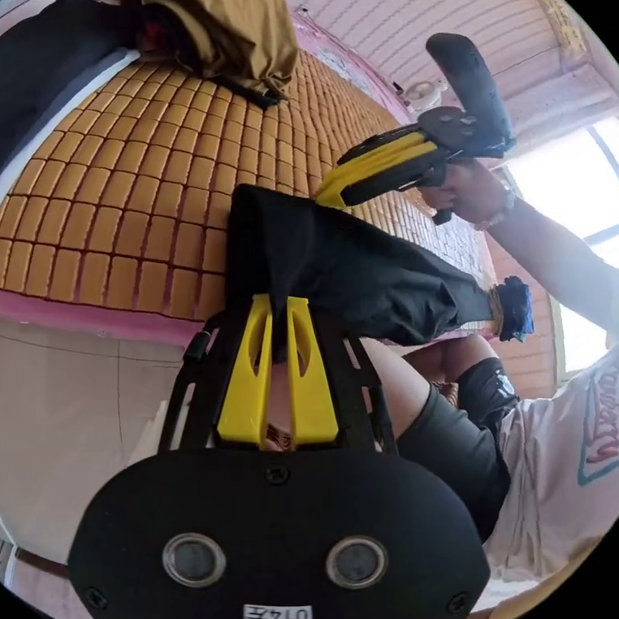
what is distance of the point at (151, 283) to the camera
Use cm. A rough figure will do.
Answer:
The point at (151, 283) sits about 13cm away.
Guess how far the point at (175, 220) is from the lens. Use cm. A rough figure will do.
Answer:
I'd say 14cm.
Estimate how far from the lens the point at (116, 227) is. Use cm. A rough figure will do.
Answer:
Roughly 11cm.
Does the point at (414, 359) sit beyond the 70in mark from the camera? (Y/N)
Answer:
N
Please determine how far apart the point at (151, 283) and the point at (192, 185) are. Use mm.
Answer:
Roughly 85mm.
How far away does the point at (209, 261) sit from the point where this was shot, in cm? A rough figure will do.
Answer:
It's 15cm away.
